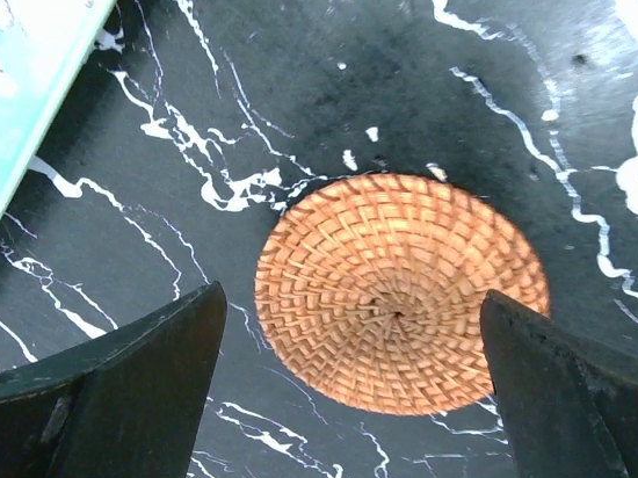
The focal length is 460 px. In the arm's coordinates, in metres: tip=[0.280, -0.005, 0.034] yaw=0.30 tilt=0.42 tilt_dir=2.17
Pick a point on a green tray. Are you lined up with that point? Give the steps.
Green tray: pixel (41, 64)
Going straight down, the gripper lands at: (356, 275)
Gap right in the picture ~ -0.104 m
Gap up in the picture ~ 0.070 m
Picture right, in the arm's axes = (cos(yaw), sin(yaw)) = (cos(0.30), sin(0.30)) = (0.955, 0.296)
Picture up, in the arm's axes = (-sin(yaw), cos(yaw)) = (-0.296, 0.955)
Move = gap right * picture right + gap up * picture up = -0.104 * (0.955, 0.296) + 0.070 * (-0.296, 0.955) = (-0.120, 0.036) m
New position = tip + move = (0.280, -0.005) + (-0.120, 0.036) = (0.160, 0.031) m
Length of the move = sqrt((-0.120)**2 + 0.036**2) = 0.125 m
Lined up (within 0.02 m)? 0.125 >= 0.02, so no
